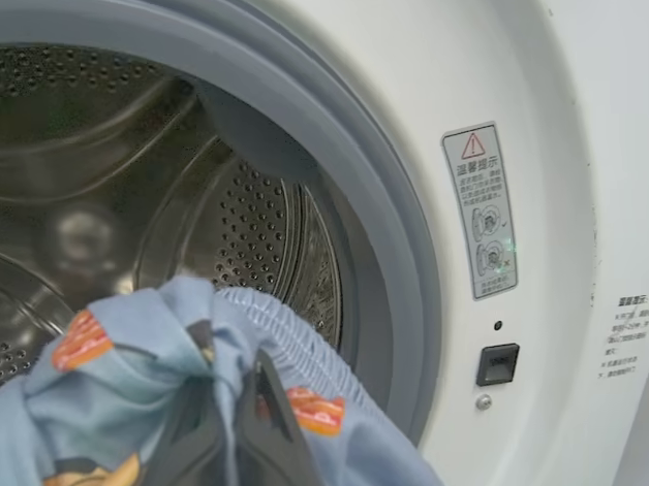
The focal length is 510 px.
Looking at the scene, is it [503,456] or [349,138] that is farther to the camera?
[503,456]

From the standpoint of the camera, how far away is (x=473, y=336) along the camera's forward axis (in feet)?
0.758

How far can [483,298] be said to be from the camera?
0.228 meters

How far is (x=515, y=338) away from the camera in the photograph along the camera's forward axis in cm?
23.9

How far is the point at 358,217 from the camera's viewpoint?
19.5cm

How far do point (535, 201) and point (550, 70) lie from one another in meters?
0.054

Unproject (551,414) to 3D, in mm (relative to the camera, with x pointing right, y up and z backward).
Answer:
(104, -80, -246)

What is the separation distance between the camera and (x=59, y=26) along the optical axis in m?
0.135

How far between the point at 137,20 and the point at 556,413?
0.237m

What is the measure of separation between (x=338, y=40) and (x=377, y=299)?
0.100 metres

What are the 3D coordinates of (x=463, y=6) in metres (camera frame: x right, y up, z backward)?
(0.047, 0.082, -0.187)

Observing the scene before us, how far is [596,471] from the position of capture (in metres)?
0.261

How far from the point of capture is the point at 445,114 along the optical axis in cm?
20.2

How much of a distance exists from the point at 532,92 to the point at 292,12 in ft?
0.325

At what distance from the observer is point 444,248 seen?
0.216 meters
